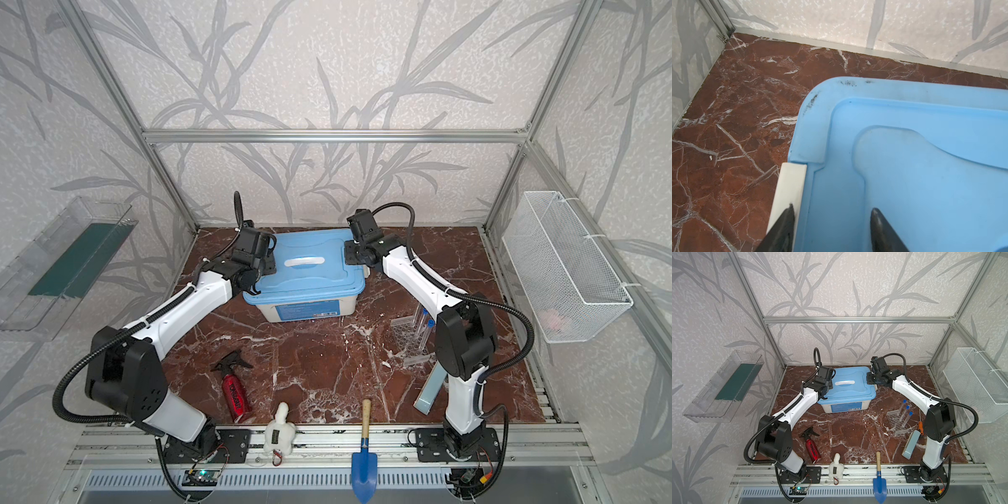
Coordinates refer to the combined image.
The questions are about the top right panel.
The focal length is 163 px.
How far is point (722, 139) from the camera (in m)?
0.31
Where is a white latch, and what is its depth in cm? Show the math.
Pixel: (789, 182)
Endpoints: (774, 196), (801, 201)
Size in the image = sqrt((801 - 774)^2 + (201 - 196)^2) = 27 px
True size: about 1.6 cm
Distance from the camera = focal length * true size / size in the image = 163 * 1.6 / 27 = 9.7 cm
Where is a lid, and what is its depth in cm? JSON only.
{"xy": [927, 182], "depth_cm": 11.0}
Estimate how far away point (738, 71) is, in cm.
37.1
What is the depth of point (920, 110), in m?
0.13
